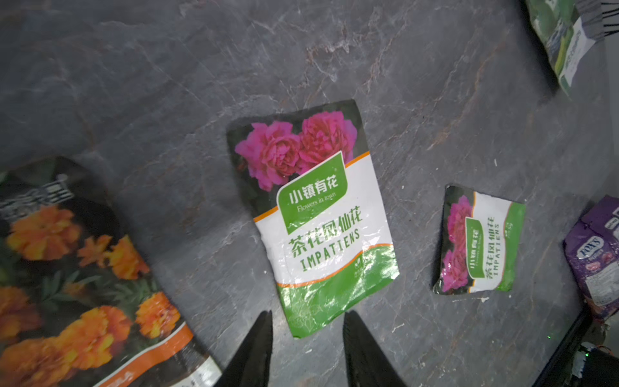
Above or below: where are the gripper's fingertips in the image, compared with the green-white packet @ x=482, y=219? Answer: below
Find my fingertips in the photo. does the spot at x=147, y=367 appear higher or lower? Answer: lower
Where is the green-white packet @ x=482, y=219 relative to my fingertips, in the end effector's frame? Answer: right 197 mm, down 44 mm and forward 143 mm
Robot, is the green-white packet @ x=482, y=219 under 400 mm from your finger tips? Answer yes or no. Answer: yes
